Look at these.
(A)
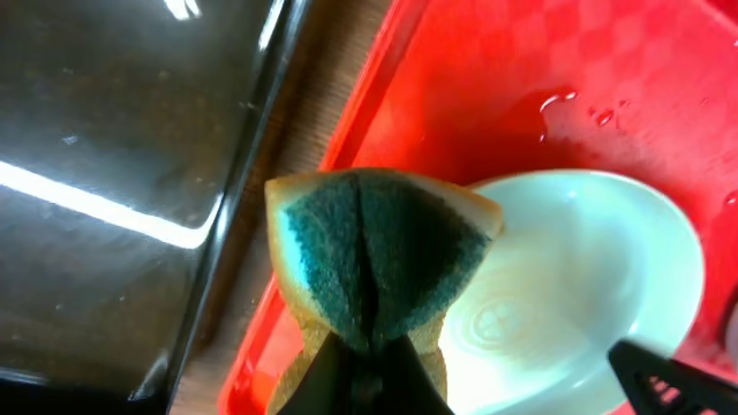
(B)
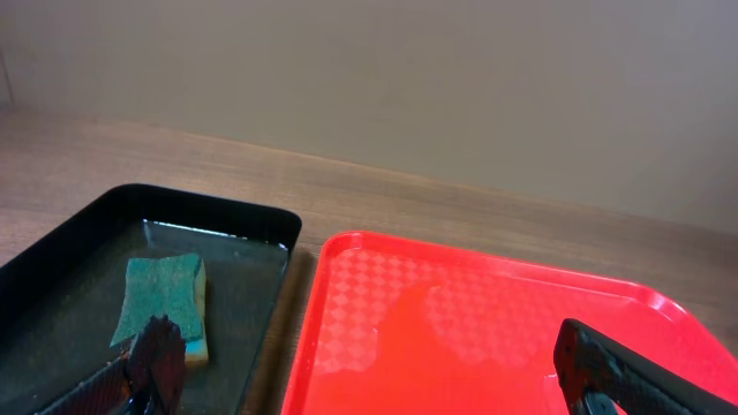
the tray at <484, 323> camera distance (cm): 35.2
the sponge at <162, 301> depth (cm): 26.7
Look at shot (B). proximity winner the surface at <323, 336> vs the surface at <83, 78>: surface at <323, 336>
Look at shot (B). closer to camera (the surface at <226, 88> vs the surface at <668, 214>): surface at <226, 88>
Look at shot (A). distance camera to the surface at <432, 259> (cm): 8.1
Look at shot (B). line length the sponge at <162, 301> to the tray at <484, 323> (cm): 27.4
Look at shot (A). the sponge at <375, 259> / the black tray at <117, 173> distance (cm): 11.9
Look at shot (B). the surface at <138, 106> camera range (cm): 56.3
